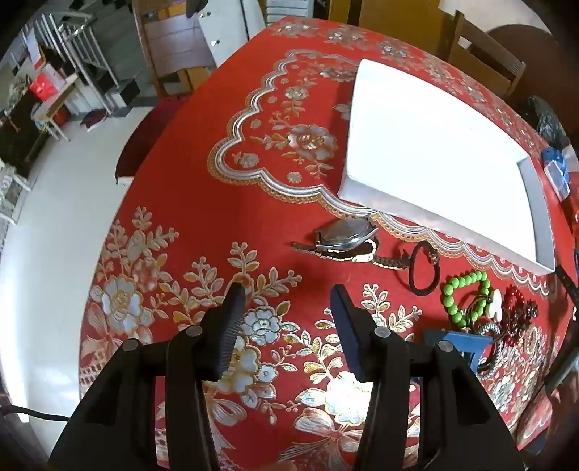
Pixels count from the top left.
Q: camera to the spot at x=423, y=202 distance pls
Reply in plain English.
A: The spot at x=423, y=202 has a depth from the camera of 174 millimetres.
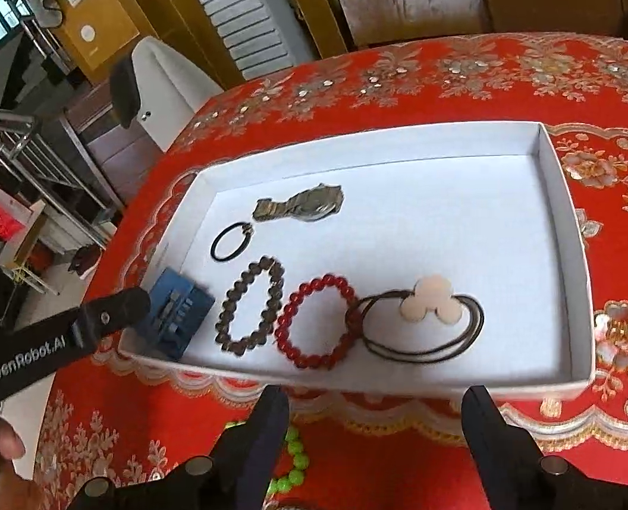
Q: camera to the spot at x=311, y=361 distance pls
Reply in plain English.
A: The spot at x=311, y=361 has a depth from the camera of 225 millimetres.
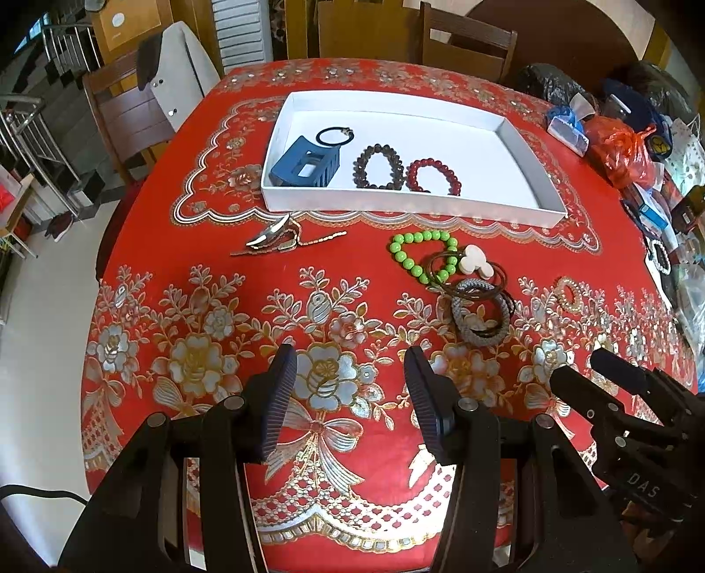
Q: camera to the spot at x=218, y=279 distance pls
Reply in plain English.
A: The spot at x=218, y=279 has a depth from the camera of 214 millimetres.
